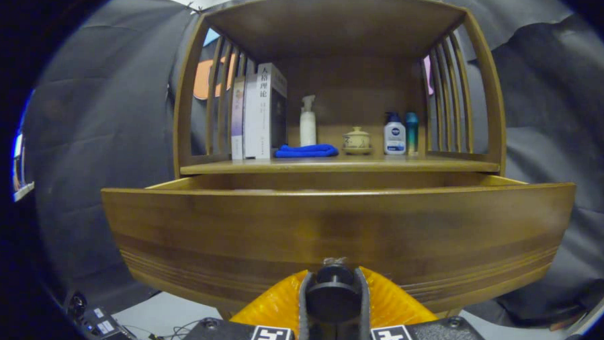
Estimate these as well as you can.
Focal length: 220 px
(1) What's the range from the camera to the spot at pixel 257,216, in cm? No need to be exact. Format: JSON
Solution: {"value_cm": 14}
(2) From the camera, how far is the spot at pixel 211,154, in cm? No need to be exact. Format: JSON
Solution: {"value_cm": 44}
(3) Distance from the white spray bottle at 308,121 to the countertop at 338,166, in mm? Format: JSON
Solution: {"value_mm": 332}
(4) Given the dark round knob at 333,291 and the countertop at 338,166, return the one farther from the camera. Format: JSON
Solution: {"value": "countertop"}
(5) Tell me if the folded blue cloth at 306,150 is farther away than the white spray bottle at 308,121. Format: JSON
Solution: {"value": false}
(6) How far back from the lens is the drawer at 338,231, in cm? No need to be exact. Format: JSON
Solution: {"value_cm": 13}
